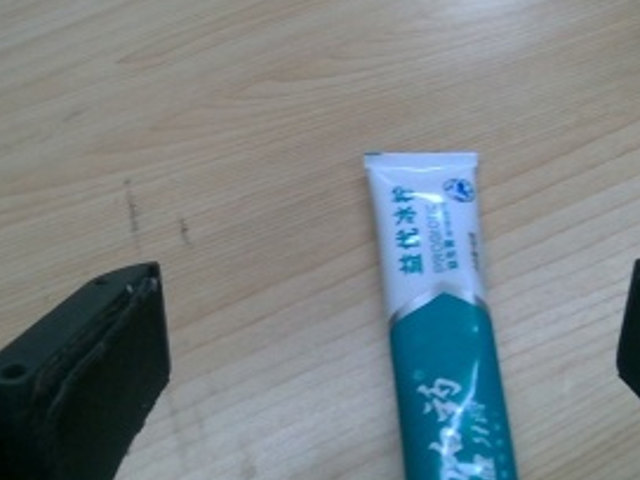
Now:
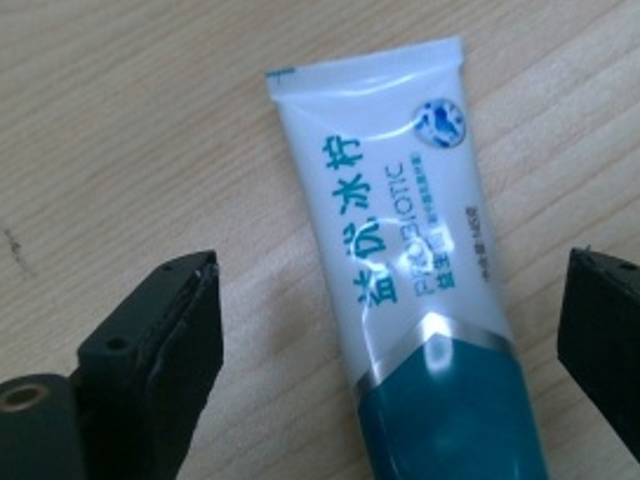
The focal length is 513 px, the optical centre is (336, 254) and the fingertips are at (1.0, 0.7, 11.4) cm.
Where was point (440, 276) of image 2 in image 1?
[450, 262]
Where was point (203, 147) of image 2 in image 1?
[316, 191]
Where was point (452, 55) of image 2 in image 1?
[472, 161]
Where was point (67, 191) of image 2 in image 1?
[225, 203]
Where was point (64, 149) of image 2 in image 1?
[230, 181]
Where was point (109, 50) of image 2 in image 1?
[270, 134]
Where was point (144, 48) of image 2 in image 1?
[291, 135]
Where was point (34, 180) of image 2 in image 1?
[207, 194]
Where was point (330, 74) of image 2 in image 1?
[401, 159]
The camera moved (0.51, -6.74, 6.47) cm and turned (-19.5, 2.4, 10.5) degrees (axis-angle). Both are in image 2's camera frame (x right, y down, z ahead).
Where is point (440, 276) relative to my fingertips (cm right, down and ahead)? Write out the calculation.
Match in image 1: (450, 262)
Lens distortion: small
With the camera's turn undone = (450, 262) rotated by (19.5, -2.4, -10.5) degrees = (417, 62)
Shift in y = 62 − 276 = -214 px
Pixels from centre = 62 − 254 = -192 px
Depth = (focal length × move down − pixels from centre × move ahead) / shift = (513 × (-6.74) − (-192) × 6.47) / (-214) = (-3457.62 − (-1242.24)) / (-214) = -2215.38 / (-214) = 10.4 cm
Right of the camera = (x − centre x) × depth / focal length = (440 − 336) × 10.4 / 513 = 2.1 cm
Down from the camera = (y − centre y) × depth / focal length = (276 − 254) × 10.4 / 513 = 0.4 cm
Offset = (right, down, depth) − fingertips = (2.1, 0.4, 10.4) − (1.0, 0.7, 11.4) = (1.1, -0.3, -1.0) cm
If I closed now, would that point be between the fingertips? yes
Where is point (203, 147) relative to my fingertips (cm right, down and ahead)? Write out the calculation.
Match in image 1: (316, 191)
Lens distortion: small
With the camera's turn undone = (316, 191) rotated by (19.5, -2.4, -10.5) degrees = (261, 6)
Shift in y = 6 − 147 = -141 px
Pixels from centre = 6 − 254 = -248 px
Depth = (focal length × move down − pixels from centre × move ahead) / shift = (513 × (-6.74) − (-248) × 6.47) / (-141) = (-3457.62 − (-1604.56)) / (-141) = -1853.06 / (-141) = 13.1 cm
Right of the camera = (x − centre x) × depth / focal length = (203 − 336) × 13.1 / 513 = -3.4 cm
Down from the camera = (y − centre y) × depth / focal length = (147 − 254) × 13.1 / 513 = -2.7 cm
Offset = (right, down, depth) − fingertips = (-3.4, -2.7, 13.1) − (1.0, 0.7, 11.4) = (-4.4, -3.4, 1.7) cm
If I closed now, would that point be between the fingertips? no
